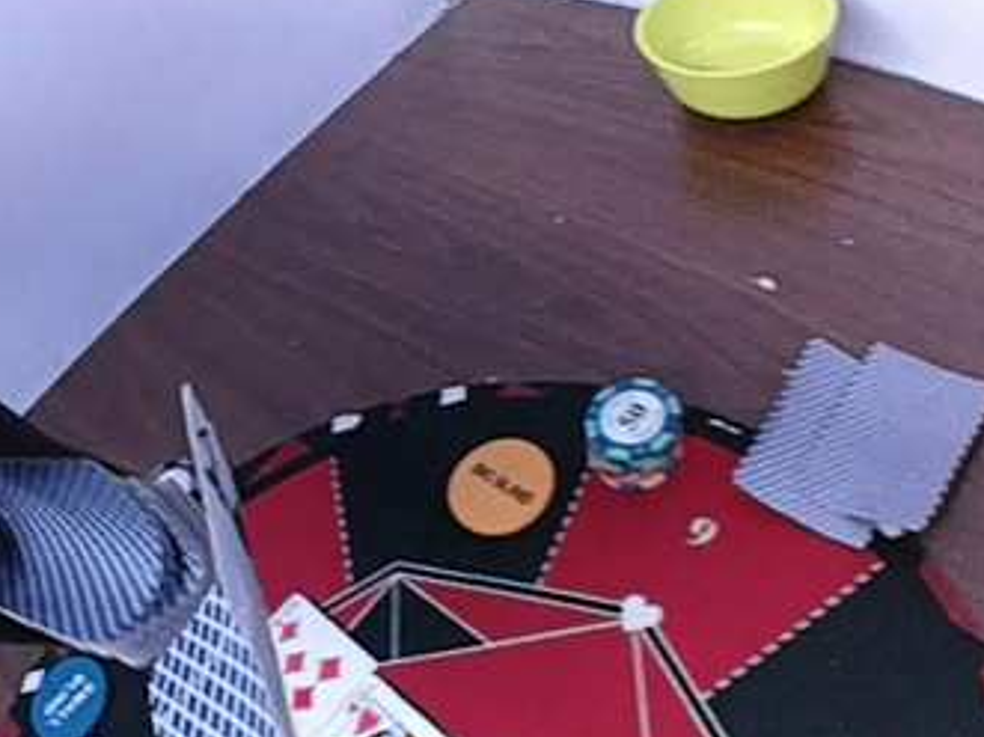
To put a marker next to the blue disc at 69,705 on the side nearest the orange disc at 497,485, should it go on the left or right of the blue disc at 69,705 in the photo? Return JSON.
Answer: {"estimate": "right"}
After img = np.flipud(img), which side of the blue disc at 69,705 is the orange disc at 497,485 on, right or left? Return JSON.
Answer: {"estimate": "right"}
